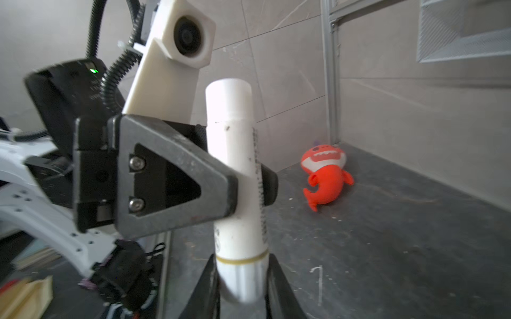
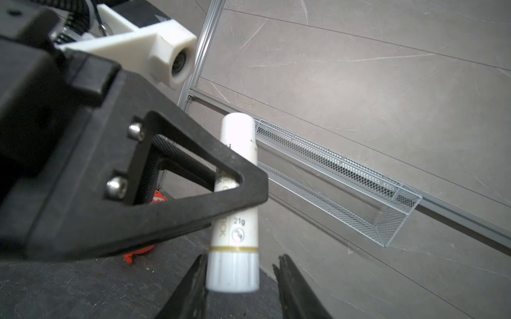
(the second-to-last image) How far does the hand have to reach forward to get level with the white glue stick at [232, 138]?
1 cm
